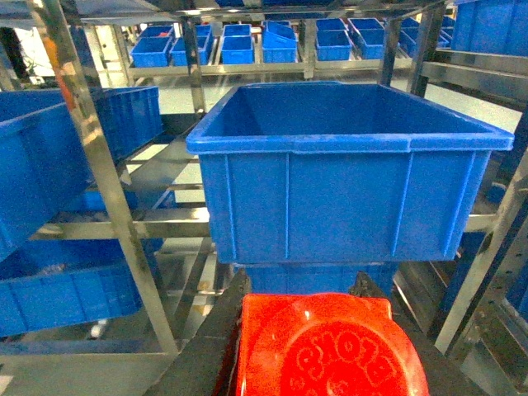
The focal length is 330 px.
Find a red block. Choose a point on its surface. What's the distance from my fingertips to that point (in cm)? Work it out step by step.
Where the fingertips would meet: pixel (300, 279), depth ≈ 10.1 cm
Red block: pixel (329, 346), depth ≈ 6.0 cm
Ahead = object depth − fingertip depth = 6.0 − 10.1 = -4.1 cm
Right of the fingertips ≈ 0.2 cm
Down from the fingertips ≈ 0.3 cm
Straight-line distance = √(ahead² + right² + down²) = √((-4.1)² + 0.2² + 0.3²) = 4.1 cm
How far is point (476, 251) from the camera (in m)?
0.635
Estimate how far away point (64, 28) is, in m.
0.412
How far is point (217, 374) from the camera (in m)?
0.061
